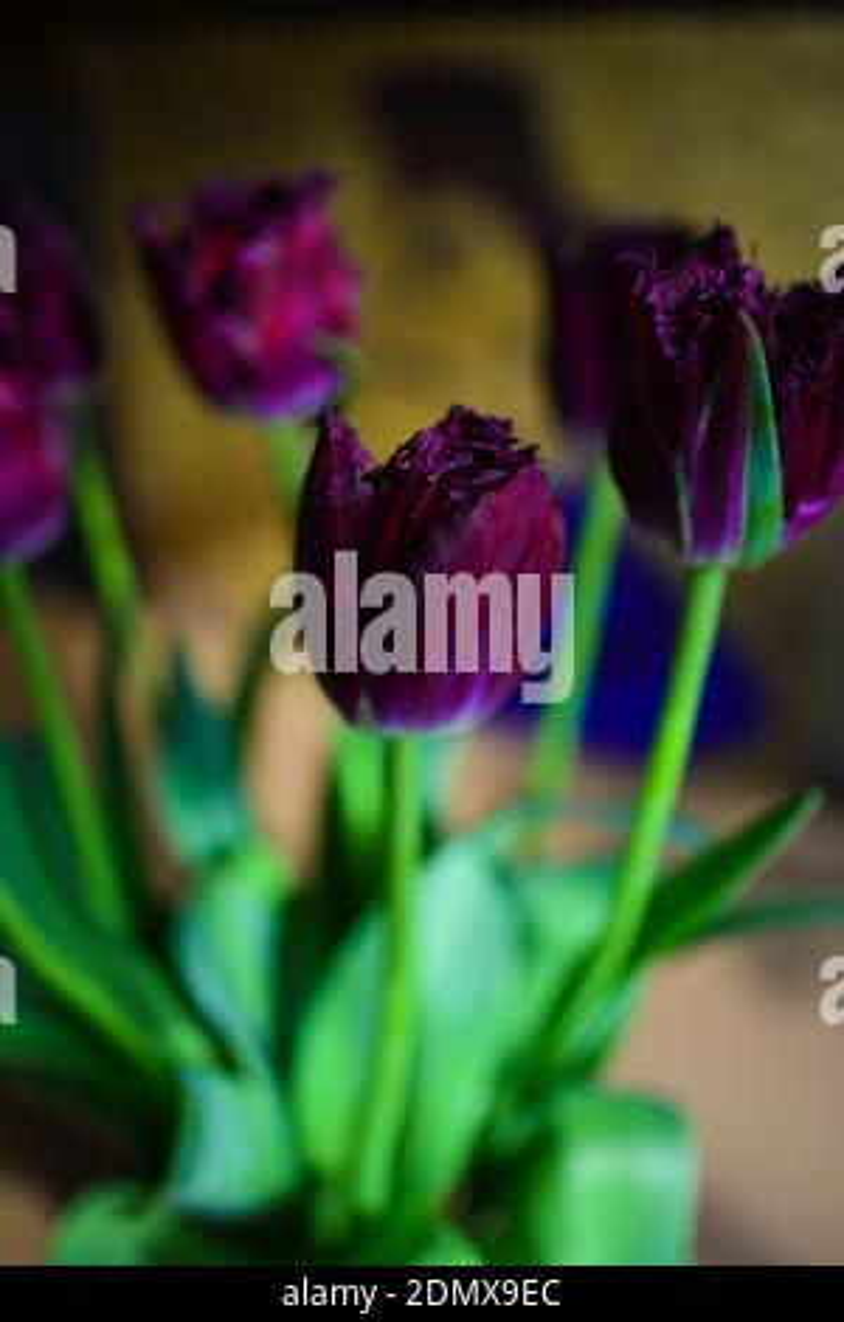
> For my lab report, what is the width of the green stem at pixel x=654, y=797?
0.7 centimeters
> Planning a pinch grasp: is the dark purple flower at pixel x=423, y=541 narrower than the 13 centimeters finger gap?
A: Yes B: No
A
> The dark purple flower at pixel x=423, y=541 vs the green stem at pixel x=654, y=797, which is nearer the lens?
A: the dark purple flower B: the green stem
A
